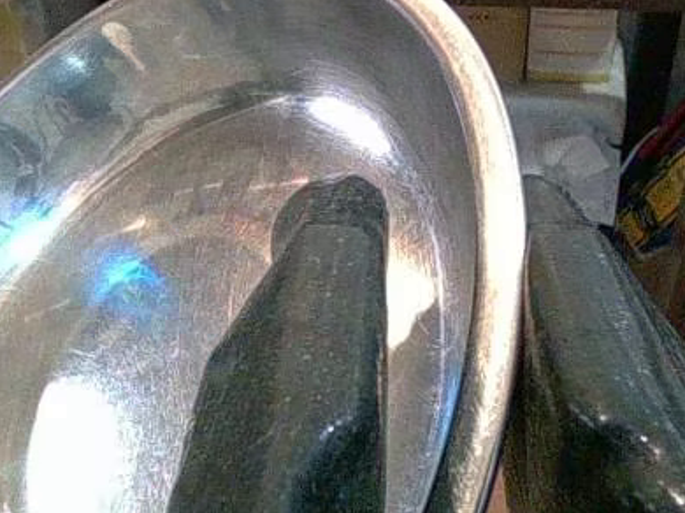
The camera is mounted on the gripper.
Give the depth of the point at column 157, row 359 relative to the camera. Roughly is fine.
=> ~16cm
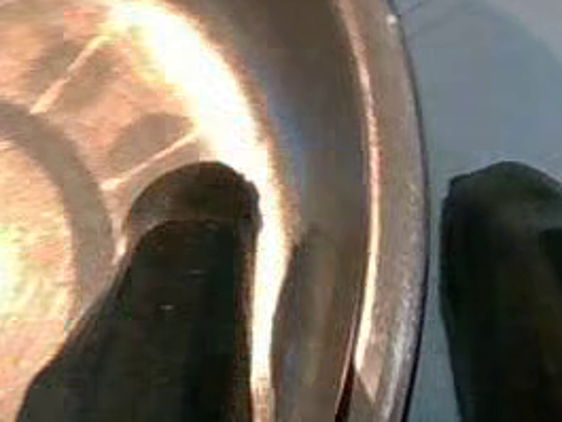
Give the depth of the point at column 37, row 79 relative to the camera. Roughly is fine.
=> ~15cm
